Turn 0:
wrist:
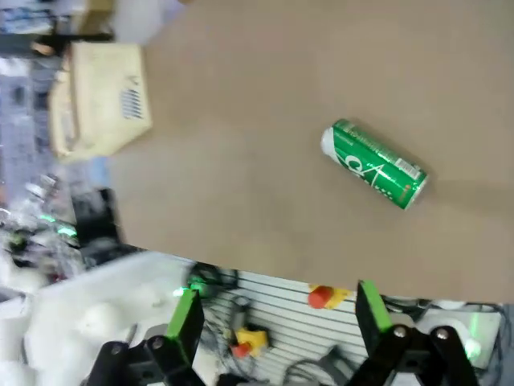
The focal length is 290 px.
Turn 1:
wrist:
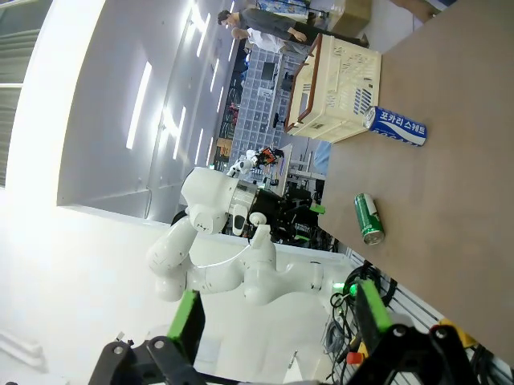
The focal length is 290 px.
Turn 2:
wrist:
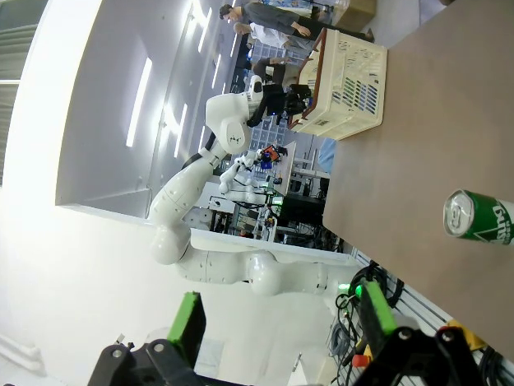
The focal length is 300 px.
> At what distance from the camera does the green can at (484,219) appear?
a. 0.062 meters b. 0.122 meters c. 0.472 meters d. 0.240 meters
d
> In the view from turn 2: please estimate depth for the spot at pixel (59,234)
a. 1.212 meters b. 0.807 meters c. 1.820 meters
c
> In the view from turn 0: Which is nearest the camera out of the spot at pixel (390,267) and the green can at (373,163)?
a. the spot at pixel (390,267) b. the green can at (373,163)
b
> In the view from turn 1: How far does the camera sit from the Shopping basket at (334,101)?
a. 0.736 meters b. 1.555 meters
a
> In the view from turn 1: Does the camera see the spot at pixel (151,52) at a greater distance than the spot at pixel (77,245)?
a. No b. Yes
b
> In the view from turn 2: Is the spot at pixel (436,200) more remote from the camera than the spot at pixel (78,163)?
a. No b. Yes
a
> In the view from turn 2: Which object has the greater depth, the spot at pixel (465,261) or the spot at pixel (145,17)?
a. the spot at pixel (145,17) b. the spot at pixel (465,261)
a
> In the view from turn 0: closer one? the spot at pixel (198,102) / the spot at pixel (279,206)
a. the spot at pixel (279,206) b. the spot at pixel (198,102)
a
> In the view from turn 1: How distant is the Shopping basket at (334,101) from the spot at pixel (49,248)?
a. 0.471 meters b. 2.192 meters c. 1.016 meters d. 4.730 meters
b
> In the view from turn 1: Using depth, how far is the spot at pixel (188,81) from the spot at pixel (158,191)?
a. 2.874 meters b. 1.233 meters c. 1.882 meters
c
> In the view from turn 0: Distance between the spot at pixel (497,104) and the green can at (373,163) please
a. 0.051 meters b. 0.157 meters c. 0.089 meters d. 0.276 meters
b
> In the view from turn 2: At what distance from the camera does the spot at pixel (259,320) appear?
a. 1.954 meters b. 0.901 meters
a
